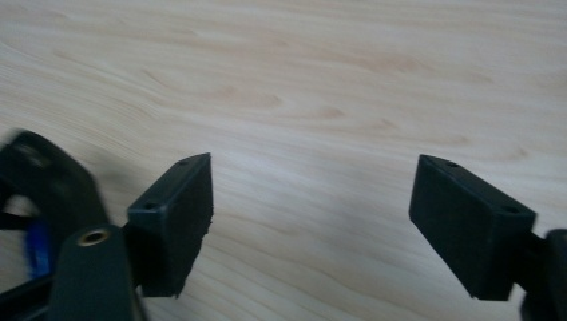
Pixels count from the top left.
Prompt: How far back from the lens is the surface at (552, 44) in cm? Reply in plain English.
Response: Looks like 22.0 centimeters.

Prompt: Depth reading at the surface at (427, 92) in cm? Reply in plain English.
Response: Close to 21.4 centimeters.

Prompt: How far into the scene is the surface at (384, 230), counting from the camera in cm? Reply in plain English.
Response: Depth: 17.0 centimeters.

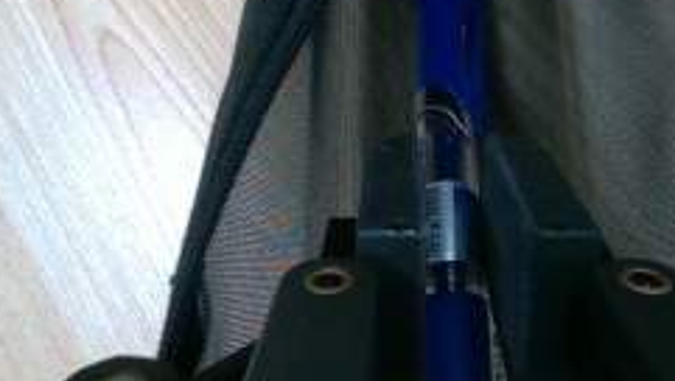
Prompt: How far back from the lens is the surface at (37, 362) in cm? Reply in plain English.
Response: Looks like 16.3 centimeters.

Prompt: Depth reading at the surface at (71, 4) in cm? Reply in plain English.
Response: Close to 17.6 centimeters.

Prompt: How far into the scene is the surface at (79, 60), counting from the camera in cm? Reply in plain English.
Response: Depth: 17.3 centimeters.

